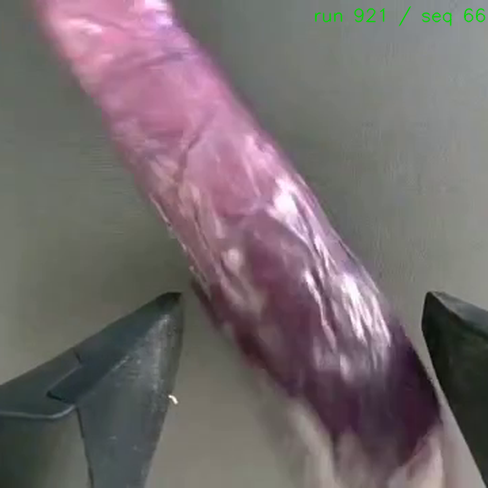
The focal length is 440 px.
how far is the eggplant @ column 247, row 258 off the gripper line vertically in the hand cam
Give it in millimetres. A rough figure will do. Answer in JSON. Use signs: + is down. {"down_mm": -19}
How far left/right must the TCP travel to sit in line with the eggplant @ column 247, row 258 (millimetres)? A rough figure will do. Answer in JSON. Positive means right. {"right_mm": -16}
